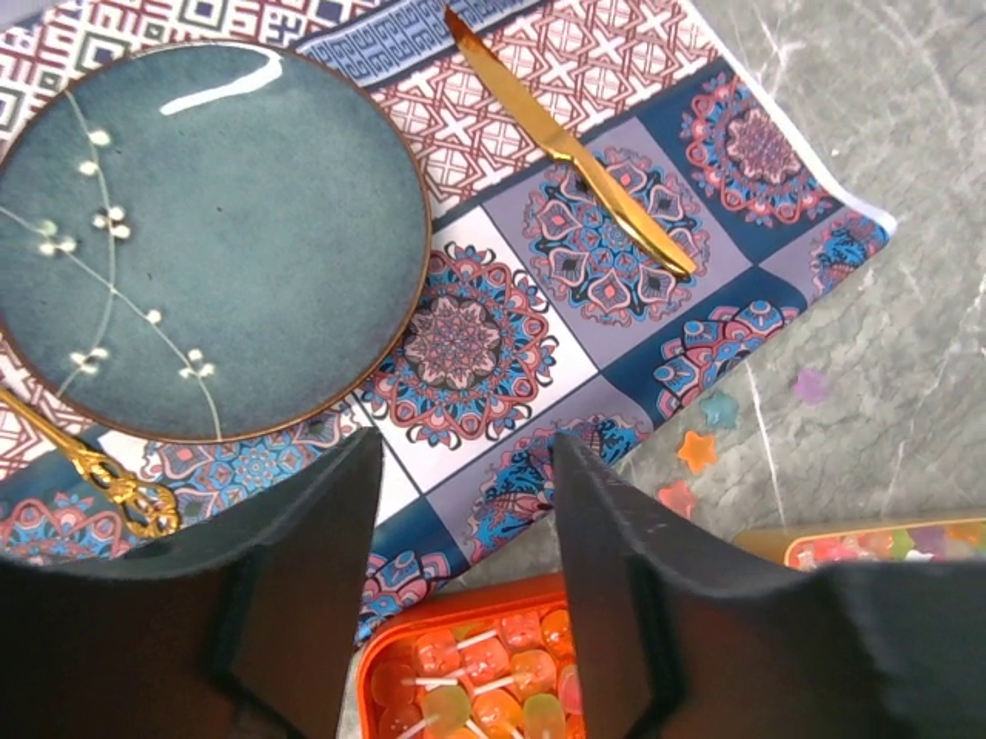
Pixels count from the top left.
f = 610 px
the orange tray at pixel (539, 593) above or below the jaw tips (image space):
below
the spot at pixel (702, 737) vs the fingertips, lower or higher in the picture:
lower
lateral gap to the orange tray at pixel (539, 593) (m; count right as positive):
+0.03
